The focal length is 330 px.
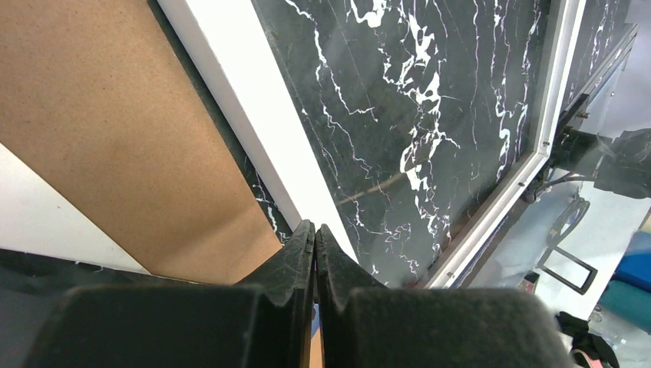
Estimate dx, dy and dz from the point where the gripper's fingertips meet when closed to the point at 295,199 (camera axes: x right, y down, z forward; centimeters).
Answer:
(-0.9, -1.2, 0.6)

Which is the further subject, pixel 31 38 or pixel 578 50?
pixel 578 50

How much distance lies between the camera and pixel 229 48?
0.353 ft

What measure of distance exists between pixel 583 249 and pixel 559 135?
7.590ft

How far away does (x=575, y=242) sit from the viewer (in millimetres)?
2284

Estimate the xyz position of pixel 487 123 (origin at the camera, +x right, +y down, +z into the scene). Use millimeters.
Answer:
(162, -62, 320)

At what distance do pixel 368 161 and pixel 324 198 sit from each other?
6.0 cm

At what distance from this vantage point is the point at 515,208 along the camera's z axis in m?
0.515

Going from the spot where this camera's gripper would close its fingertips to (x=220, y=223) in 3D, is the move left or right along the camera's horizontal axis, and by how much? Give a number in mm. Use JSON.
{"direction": "left", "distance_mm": 44}

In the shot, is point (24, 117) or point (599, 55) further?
point (599, 55)

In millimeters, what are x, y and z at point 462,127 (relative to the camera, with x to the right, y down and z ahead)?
(125, -52, 288)

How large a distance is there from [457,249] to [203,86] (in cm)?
31.9

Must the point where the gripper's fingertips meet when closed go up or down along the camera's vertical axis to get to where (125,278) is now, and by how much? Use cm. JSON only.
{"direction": "down", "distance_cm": 1.9}

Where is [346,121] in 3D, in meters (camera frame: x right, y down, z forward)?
(0.016, -0.037, 0.189)

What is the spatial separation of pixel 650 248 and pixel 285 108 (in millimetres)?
3077

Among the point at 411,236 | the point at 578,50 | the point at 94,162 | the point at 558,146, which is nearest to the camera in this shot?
the point at 94,162

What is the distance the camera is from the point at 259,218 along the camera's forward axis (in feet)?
0.561

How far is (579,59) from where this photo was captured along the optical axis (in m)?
0.447

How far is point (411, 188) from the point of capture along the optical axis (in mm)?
270

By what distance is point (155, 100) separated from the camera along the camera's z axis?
0.117m

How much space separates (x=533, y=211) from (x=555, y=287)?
206.1 cm

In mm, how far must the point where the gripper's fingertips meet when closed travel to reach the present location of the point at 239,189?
39

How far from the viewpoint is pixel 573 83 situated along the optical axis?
0.475 metres

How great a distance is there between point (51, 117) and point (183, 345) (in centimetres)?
10.4

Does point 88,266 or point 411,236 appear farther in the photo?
point 411,236

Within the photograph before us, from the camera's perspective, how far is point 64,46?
0.095 m

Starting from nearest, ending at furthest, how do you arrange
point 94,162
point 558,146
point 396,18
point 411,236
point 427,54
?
1. point 94,162
2. point 396,18
3. point 427,54
4. point 411,236
5. point 558,146
